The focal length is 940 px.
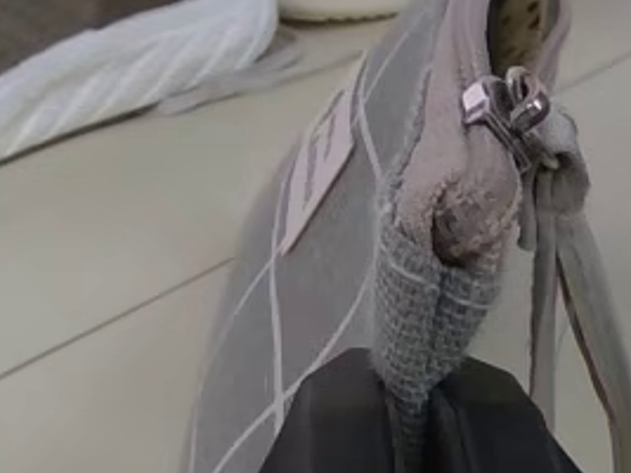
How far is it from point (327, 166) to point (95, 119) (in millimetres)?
238

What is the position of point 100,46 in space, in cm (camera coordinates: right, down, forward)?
(-8.5, -7.4, 37.1)

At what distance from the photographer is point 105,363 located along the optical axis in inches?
9.64

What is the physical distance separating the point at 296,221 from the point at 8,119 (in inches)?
8.97

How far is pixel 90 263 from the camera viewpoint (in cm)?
29.3

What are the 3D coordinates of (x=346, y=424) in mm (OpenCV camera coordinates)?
(2, 15, 75)

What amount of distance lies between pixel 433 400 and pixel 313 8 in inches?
15.44

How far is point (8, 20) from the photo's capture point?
0.35 meters

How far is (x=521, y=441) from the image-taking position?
0.240ft

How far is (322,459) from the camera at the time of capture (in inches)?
2.79

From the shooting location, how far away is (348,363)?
3.37 inches

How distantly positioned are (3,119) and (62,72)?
0.03m

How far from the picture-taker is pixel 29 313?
0.893ft

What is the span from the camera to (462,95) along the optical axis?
9.5 centimetres

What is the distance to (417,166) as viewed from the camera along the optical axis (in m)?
0.09

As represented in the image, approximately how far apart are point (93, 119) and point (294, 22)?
135 millimetres

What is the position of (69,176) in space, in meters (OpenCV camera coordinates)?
(-0.093, -0.022, 0.352)
